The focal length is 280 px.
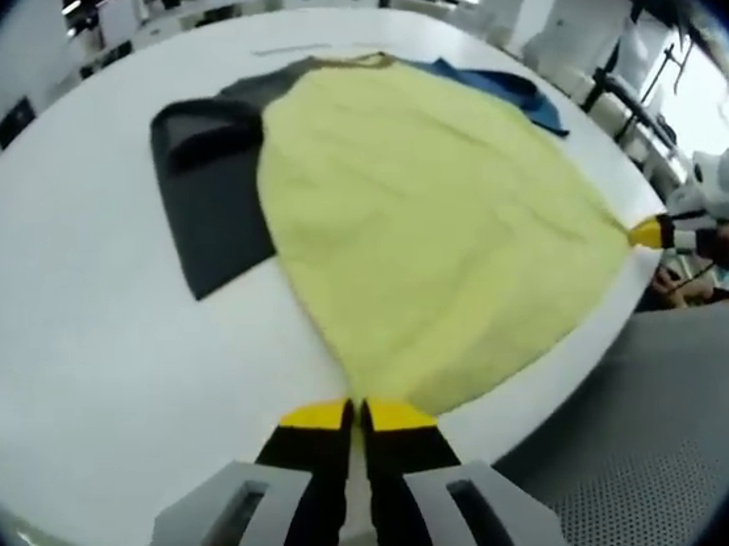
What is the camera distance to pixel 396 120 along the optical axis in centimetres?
23.4

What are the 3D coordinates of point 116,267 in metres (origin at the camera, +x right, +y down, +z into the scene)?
(-0.175, -0.006, 0.139)

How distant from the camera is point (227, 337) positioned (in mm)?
132

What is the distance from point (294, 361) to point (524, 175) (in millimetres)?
257

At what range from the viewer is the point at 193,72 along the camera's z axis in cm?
29.4

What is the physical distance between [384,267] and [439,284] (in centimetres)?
3.4

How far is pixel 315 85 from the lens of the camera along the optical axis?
9.94 inches

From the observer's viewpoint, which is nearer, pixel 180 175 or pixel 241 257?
pixel 241 257

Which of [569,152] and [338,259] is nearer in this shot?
[338,259]

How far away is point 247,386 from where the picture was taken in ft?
0.402

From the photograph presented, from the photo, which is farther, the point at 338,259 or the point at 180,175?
the point at 180,175

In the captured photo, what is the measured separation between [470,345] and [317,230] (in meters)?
0.111

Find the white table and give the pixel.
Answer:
(80,352)

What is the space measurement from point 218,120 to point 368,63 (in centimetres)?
23.5

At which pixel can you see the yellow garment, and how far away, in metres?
[435, 235], 0.174 metres

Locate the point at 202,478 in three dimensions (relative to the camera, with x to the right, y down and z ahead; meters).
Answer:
(-0.081, 0.104, 0.095)

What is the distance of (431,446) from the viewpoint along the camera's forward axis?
71 mm

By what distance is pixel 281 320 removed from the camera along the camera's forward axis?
14.1 cm

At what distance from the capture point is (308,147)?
194 mm
